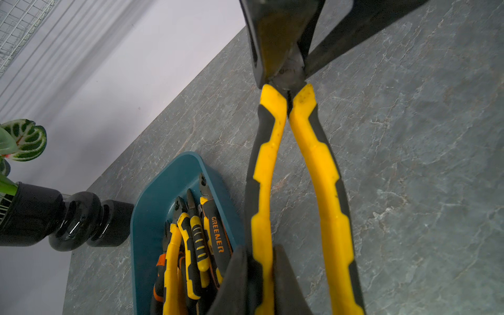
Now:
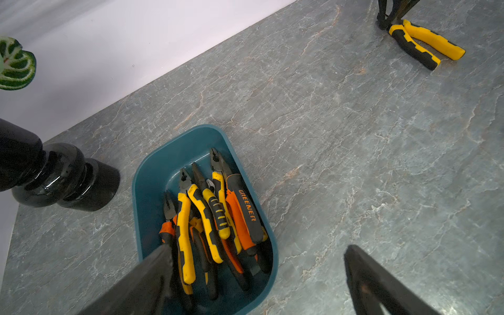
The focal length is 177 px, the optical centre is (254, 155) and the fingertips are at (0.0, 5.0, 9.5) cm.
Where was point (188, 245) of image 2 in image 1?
[172, 280]
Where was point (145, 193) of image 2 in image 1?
[145, 227]
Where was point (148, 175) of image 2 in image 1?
[146, 209]
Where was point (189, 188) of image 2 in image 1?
[179, 218]
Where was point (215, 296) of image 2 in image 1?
out of view
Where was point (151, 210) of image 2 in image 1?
[151, 243]
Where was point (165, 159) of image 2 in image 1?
[162, 190]
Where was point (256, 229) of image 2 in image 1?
[222, 262]
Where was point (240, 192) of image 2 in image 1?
[213, 219]
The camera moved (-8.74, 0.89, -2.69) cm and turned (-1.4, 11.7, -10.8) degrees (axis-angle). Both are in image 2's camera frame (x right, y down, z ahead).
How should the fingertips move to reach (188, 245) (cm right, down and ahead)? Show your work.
In image 1: (172, 280)
Lens distortion: small
Corrected for the turn = (172, 280) rotated by (1.4, -11.7, 10.8) degrees = (99, 268)
Parallax in x = 99 - 188 = -89 px
Pixels from centre = 99 - 254 = -155 px
Depth = (focal length * move right - pixels from centre * move ahead) / parallax = (177 * (-8.74) - (-155) * (-2.69)) / (-89) = (-1546.98 - 416.95) / (-89) = -1963.93 / (-89) = 22.1 cm
Right of the camera: about -8.2 cm
Down from the camera: about 10.6 cm
From the fingertips = (right, down, depth) - fingertips = (-8.2, 10.6, 22.1) - (0.0, 5.0, 9.5) = (-8.2, 5.6, 12.6) cm
Would the fingertips close on that exact spot? no
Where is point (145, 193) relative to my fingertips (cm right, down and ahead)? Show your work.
In image 1: (145, 227)
Lens distortion: small
Corrected for the turn = (145, 227) rotated by (1.4, -11.7, 10.8) degrees = (74, 205)
Parallax in x = 74 - 145 = -71 px
Pixels from centre = 74 - 254 = -180 px
Depth = (focal length * move right - pixels from centre * move ahead) / parallax = (177 * (-8.74) - (-180) * (-2.69)) / (-71) = (-1546.98 - 484.2) / (-71) = -2031.18 / (-71) = 28.6 cm
Right of the camera: about -17.6 cm
Down from the camera: about 5.7 cm
From the fingertips = (right, down, depth) - fingertips = (-17.6, 5.7, 28.6) - (0.0, 5.0, 9.5) = (-17.6, 0.7, 19.1) cm
Would the fingertips close on that exact spot? no
